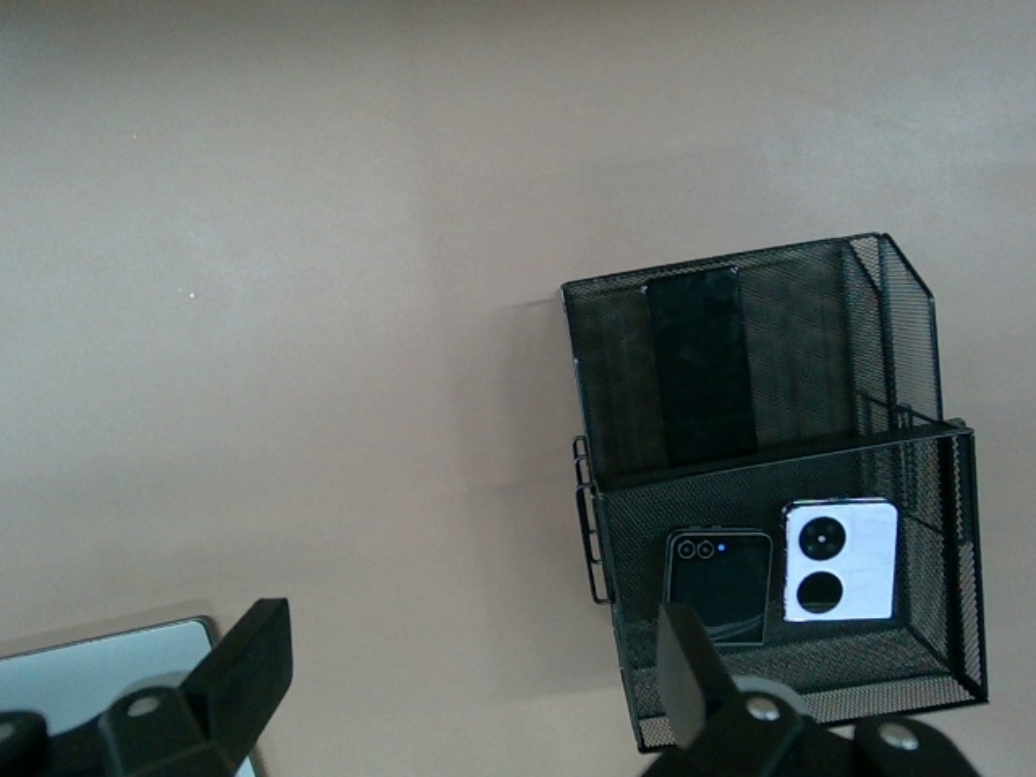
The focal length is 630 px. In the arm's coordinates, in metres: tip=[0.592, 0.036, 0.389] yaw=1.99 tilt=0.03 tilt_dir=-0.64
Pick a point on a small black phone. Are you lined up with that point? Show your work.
Small black phone: pixel (719, 586)
Where the gripper would land: (516, 400)
Error right in the image ≈ 0.142 m
Error up in the image ≈ -0.109 m
Image right, in the arm's axes = (cos(yaw), sin(yaw)) = (cos(1.99), sin(1.99)) = (-0.407, 0.913)
Image up, in the arm's axes = (-sin(yaw), cos(yaw)) = (-0.913, -0.407)
Move = error right · image right + error up · image up = 0.142 · (-0.407, 0.913) + (-0.109) · (-0.913, -0.407) = (0.042, 0.174) m
New position = tip + move = (0.592, 0.036) + (0.042, 0.174) = (0.634, 0.210) m
Distance to move = √(0.042² + 0.174²) = 0.179 m
Lined up (within 0.02 m)? 0.179 ≥ 0.02, so no
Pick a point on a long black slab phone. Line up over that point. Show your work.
Long black slab phone: pixel (698, 365)
Where the gripper would land: (516, 400)
Error right in the image ≈ 0.158 m
Error up in the image ≈ 0.031 m
Image right, in the arm's axes = (cos(yaw), sin(yaw)) = (cos(1.99), sin(1.99)) = (-0.407, 0.913)
Image up, in the arm's axes = (-sin(yaw), cos(yaw)) = (-0.913, -0.407)
Move = error right · image right + error up · image up = 0.158 · (-0.407, 0.913) + 0.031 · (-0.913, -0.407) = (-0.093, 0.132) m
New position = tip + move = (0.592, 0.036) + (-0.093, 0.132) = (0.499, 0.168) m
Distance to move = √((-0.093)² + 0.132²) = 0.161 m
Lined up already (within 0.02 m)? 0.161 ≥ 0.02, so no
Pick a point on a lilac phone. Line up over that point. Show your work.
Lilac phone: pixel (840, 559)
Where the gripper would land: (516, 400)
Error right in the image ≈ 0.226 m
Error up in the image ≈ -0.092 m
Image right, in the arm's axes = (cos(yaw), sin(yaw)) = (cos(1.99), sin(1.99)) = (-0.407, 0.913)
Image up, in the arm's axes = (-sin(yaw), cos(yaw)) = (-0.913, -0.407)
Move = error right · image right + error up · image up = 0.226 · (-0.407, 0.913) + (-0.092) · (-0.913, -0.407) = (-0.008, 0.244) m
New position = tip + move = (0.592, 0.036) + (-0.008, 0.244) = (0.584, 0.280) m
Distance to move = √((-0.008)² + 0.244²) = 0.244 m
Lined up already (within 0.02 m)? 0.244 ≥ 0.02, so no
